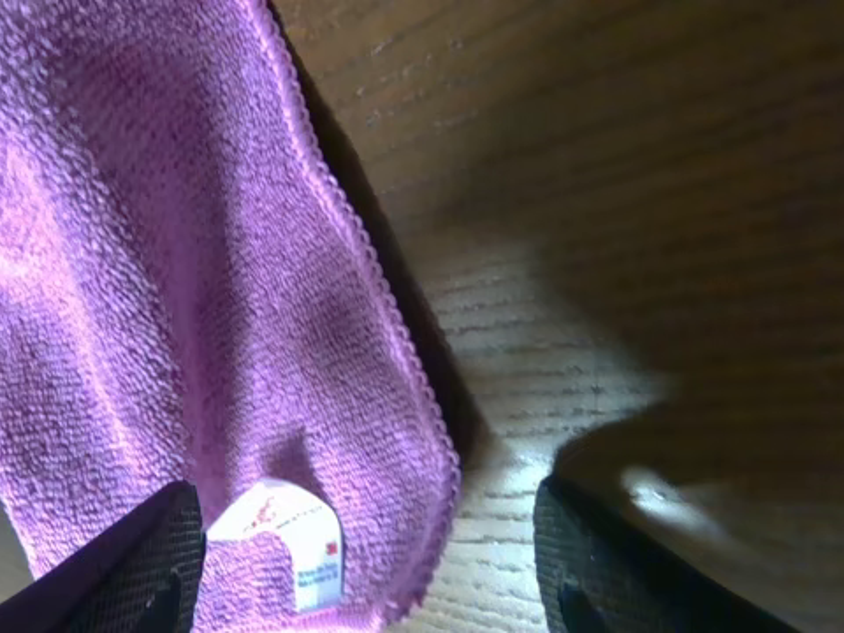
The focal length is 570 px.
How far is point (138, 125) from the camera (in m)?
0.10
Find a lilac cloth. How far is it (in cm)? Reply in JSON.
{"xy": [62, 152], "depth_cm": 9.1}
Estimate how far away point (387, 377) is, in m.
0.10
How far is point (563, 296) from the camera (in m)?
0.08
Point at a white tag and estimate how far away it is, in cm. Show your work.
Pixel: (278, 509)
Edges: (238, 498), (342, 582)
Size in pixels = √((342 - 238)² + (582 - 498)²) = 134 px
Real size ≈ 3.0 cm
Distance from the camera = focal length · real size / size in pixels = 570 · 3.0 / 134 = 12.8 cm
